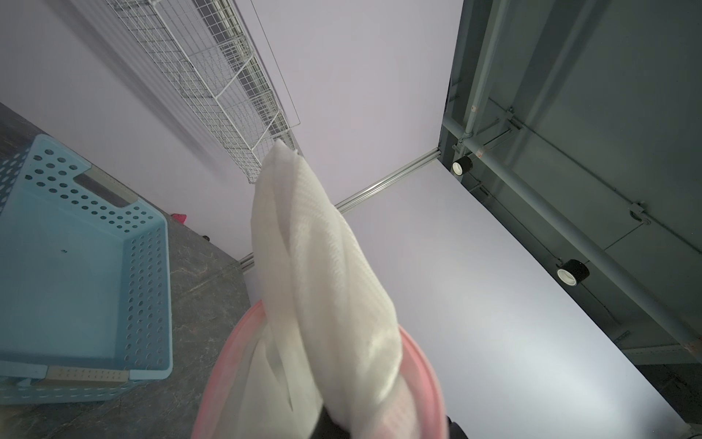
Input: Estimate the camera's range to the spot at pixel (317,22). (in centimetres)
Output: The spot at pixel (317,22) sits about 51 centimetres away.
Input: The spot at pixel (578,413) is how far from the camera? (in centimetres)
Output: Roughly 64 centimetres from the viewpoint.
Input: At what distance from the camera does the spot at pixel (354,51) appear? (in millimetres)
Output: Around 591 millimetres.
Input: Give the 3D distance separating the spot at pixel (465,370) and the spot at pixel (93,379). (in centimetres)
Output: About 79 centimetres.
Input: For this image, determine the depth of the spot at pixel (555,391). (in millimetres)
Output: Close to 664 millimetres.
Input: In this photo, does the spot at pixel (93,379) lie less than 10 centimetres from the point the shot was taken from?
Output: no
